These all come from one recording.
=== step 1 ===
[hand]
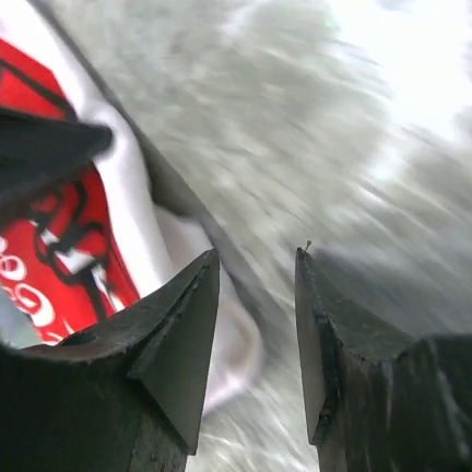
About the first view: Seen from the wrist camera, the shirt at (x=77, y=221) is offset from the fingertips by 3.8 inches left.
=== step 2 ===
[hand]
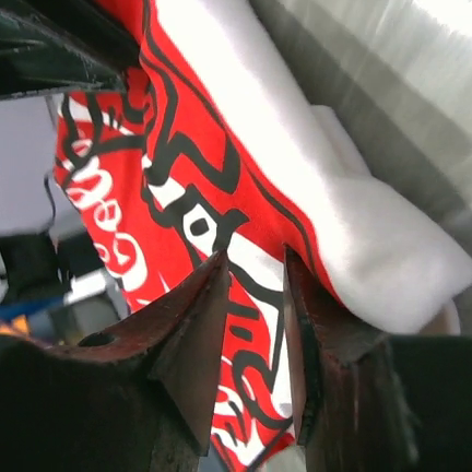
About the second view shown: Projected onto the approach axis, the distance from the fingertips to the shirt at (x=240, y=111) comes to 0.4 inches.
